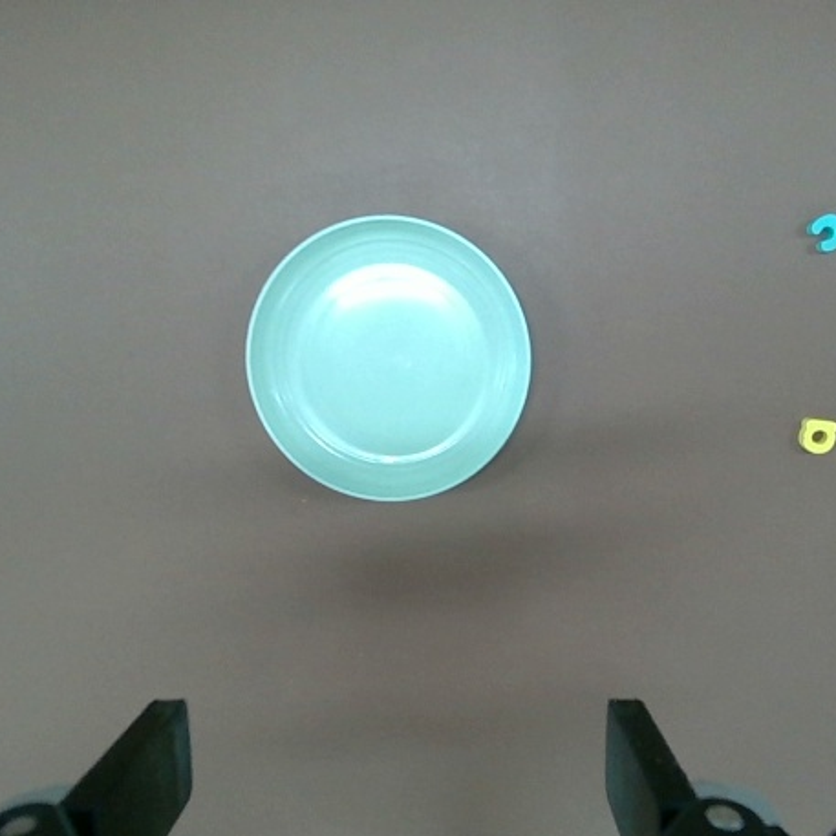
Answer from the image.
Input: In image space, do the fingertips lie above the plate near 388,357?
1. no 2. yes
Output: 1. no
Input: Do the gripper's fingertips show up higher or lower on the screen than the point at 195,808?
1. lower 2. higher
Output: 2. higher
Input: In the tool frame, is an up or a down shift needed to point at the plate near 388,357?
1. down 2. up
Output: 2. up
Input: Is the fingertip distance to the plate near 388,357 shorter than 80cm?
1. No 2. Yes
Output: 2. Yes
